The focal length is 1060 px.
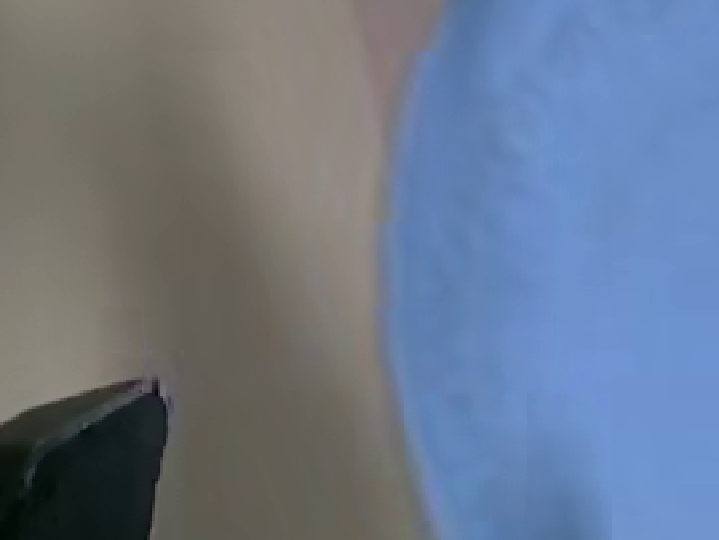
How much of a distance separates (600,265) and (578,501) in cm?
4.0

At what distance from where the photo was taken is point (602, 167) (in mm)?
177

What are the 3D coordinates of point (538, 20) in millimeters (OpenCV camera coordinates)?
(31, -43, 183)

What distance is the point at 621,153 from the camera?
180 millimetres

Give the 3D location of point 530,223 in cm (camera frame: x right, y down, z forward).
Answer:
(2.7, -0.7, 16.7)

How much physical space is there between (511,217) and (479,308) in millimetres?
19

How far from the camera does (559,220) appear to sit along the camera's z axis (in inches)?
6.68

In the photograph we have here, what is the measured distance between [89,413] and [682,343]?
0.107m

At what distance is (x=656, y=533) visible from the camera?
0.486 feet

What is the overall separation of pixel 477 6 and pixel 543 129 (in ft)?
0.075

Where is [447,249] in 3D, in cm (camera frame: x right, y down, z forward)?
(1.3, -0.3, 15.7)

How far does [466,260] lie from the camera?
6.23 inches

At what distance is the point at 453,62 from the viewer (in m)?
0.171

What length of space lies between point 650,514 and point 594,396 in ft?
0.063

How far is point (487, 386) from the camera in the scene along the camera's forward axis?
0.492ft

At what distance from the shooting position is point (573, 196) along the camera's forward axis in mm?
173

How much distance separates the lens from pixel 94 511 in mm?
83

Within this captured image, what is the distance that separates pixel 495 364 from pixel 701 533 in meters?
0.039
